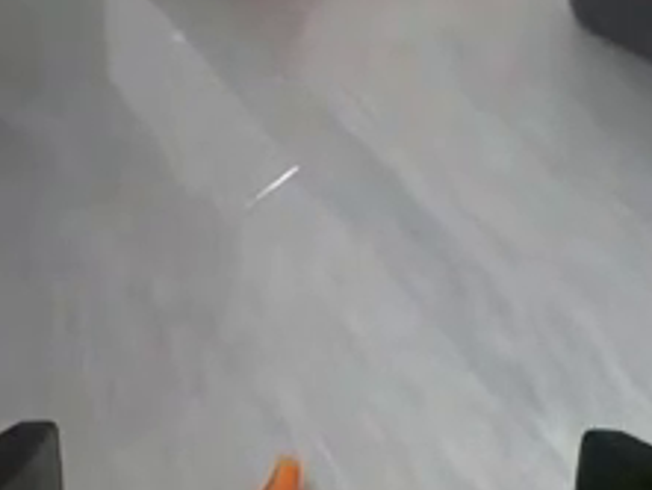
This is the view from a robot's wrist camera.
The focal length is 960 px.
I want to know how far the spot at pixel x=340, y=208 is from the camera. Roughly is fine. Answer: 35 centimetres
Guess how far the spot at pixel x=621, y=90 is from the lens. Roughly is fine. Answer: 34 centimetres
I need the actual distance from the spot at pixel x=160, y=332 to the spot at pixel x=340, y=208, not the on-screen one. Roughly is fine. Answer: 8 centimetres
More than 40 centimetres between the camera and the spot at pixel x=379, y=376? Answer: no
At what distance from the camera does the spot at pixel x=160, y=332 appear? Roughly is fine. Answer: 34 centimetres
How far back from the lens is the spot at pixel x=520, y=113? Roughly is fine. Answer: 35 centimetres
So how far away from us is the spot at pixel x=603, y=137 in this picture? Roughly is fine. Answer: 33 centimetres
